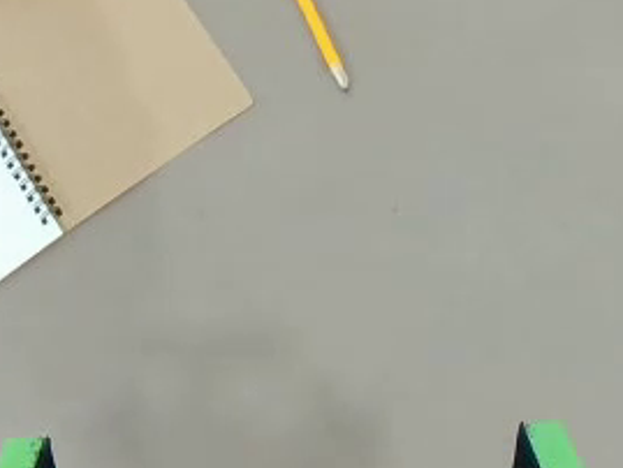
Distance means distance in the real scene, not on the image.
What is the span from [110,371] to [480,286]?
0.220 meters

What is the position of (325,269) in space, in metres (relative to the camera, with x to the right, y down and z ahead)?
(0.008, 0.020, 0.475)

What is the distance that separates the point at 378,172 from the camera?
47.6 cm

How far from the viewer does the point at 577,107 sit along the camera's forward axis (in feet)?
1.541

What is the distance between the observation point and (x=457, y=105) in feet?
1.559

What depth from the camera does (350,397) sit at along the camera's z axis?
470 mm

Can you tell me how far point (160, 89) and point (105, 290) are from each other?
12.5 cm

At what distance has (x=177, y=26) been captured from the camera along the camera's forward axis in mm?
490

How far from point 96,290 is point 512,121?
263mm

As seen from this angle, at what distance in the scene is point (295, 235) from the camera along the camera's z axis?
0.478 metres

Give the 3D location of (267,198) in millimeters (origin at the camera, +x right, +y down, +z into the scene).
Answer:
(-25, -20, 480)

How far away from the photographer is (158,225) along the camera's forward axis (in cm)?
48.4

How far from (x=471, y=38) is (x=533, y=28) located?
3.9cm

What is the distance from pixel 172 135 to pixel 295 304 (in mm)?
122

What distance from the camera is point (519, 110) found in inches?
18.59

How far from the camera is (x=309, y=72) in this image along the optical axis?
0.483 m

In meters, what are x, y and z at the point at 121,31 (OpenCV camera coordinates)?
(-0.115, -0.124, 0.493)

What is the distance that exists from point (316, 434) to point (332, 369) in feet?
0.126
